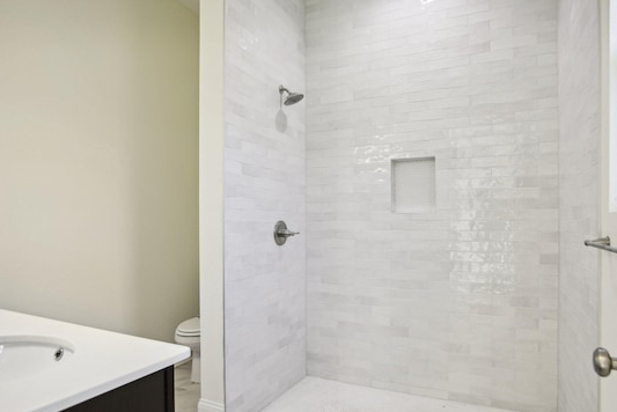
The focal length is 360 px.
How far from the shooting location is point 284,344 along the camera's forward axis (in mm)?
2366

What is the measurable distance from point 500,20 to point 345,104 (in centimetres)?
106

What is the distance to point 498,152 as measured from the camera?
2.11 m

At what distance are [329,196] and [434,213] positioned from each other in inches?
29.4

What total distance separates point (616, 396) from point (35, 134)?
269 centimetres

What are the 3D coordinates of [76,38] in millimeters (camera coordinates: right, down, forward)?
(-1328, -960, 2187)

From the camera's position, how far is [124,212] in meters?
2.42

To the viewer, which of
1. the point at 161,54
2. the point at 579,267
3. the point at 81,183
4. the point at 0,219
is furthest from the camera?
the point at 161,54

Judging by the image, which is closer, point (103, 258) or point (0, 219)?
point (0, 219)

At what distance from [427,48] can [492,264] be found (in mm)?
1431

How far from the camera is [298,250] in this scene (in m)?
2.56

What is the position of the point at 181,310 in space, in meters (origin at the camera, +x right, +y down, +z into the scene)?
(-0.98, 0.81, 2.80)

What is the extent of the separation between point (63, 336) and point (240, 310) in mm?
1054

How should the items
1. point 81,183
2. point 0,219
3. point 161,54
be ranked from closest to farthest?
point 0,219
point 81,183
point 161,54

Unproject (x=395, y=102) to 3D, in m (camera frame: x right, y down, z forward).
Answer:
(0.59, -0.69, 2.40)

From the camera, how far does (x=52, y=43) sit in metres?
2.07

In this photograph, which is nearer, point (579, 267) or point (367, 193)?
point (579, 267)

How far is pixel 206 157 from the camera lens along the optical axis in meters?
2.00

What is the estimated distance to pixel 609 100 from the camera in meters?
1.11

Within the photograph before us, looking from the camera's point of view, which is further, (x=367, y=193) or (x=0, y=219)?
(x=367, y=193)

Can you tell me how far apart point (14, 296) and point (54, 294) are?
18cm

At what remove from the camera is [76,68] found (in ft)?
7.14

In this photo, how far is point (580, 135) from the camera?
57.2 inches
